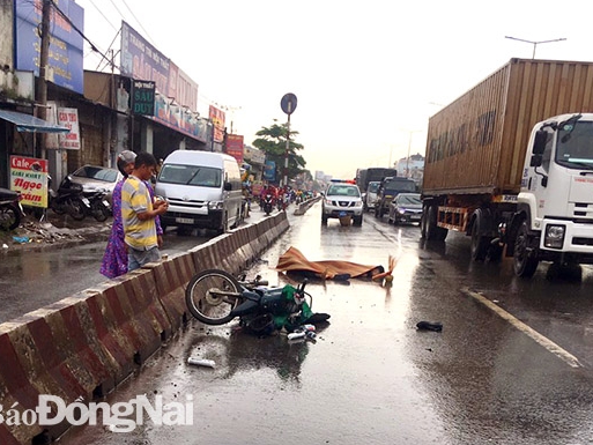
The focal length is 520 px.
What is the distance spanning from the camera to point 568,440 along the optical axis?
11.1 ft

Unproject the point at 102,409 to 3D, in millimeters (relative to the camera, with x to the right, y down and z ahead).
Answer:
(-1297, 1251, 3462)

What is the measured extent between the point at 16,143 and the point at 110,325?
1460 centimetres

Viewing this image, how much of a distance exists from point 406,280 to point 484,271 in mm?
2481

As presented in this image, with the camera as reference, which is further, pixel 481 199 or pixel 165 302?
pixel 481 199

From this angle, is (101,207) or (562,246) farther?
(101,207)

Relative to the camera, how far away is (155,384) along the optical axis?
13.0 ft

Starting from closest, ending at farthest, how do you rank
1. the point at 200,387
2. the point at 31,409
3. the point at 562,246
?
the point at 31,409 < the point at 200,387 < the point at 562,246

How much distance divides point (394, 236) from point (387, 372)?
47.5 feet

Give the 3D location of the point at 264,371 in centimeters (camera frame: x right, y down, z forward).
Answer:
(-27, 126, 440)

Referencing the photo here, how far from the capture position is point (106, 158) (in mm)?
23533

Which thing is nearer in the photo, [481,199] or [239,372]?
[239,372]

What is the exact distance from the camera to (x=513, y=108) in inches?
417

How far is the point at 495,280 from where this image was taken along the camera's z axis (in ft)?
31.5

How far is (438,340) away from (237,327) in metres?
2.15

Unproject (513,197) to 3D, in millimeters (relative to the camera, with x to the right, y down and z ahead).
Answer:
(4429, -518, 10735)

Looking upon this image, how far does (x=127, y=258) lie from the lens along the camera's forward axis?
17.6 ft

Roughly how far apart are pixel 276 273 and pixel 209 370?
16.1 feet

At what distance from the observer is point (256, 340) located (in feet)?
17.2

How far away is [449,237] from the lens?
20270mm

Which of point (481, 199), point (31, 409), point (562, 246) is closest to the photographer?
point (31, 409)

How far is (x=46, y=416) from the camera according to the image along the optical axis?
2.98 metres

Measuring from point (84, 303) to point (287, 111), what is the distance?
2180 cm
